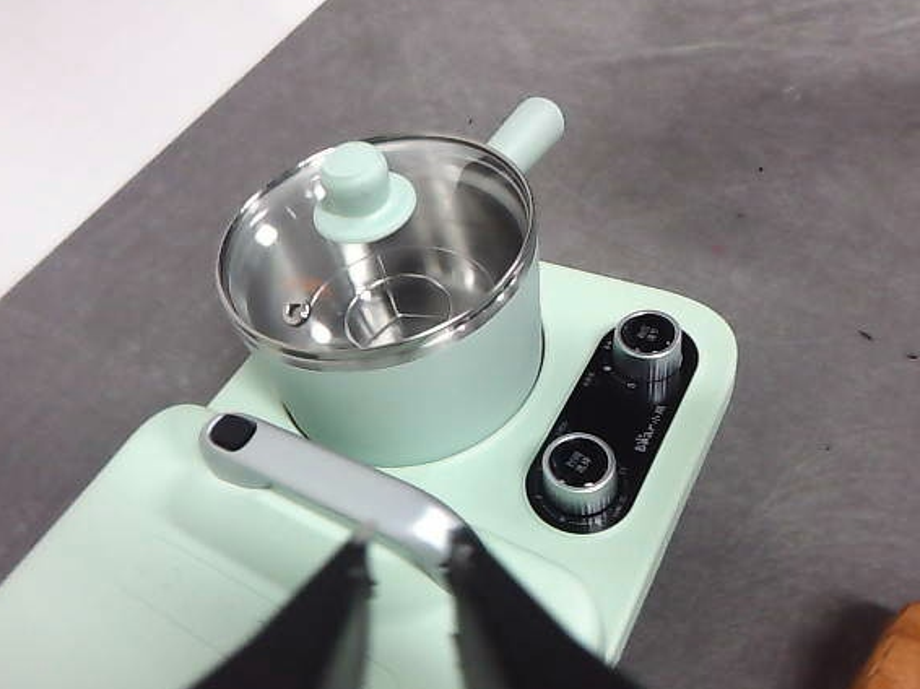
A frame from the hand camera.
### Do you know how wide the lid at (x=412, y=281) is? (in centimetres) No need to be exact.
10 centimetres.

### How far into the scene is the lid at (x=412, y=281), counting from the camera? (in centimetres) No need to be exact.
42 centimetres.

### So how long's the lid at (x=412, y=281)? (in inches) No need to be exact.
6 inches.

